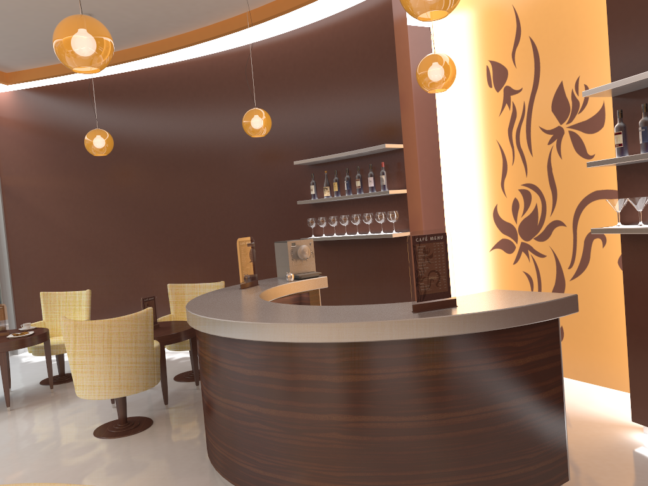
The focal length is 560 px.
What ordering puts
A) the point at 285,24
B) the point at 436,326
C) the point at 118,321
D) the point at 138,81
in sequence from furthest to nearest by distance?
the point at 138,81 > the point at 285,24 > the point at 118,321 > the point at 436,326

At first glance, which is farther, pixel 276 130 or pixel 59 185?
pixel 59 185

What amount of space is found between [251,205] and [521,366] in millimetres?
4672

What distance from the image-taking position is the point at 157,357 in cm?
469

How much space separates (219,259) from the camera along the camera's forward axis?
726 centimetres

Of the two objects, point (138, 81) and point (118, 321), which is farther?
point (138, 81)

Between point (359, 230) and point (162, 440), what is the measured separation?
9.54 feet

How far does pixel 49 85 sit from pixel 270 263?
4.14 meters

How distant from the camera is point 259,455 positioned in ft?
10.2

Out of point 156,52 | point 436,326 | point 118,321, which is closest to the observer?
point 436,326

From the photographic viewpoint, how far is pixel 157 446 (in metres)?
4.26

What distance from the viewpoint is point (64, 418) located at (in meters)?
5.11

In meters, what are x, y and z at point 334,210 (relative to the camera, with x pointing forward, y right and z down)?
(6.31, 0.12, -0.37)

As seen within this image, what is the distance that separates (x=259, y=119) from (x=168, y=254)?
2830 millimetres

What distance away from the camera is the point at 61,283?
8026 mm

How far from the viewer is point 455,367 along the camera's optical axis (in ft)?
9.12

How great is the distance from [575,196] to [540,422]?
2.52 m

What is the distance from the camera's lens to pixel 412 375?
2.77 metres

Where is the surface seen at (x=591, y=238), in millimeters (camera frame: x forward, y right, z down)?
(4708, 2243, -40)

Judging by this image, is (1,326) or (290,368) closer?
(290,368)

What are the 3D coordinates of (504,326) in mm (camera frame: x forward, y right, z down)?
(2769, 892, 411)

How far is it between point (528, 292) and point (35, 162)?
7.28m

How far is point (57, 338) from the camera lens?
667cm
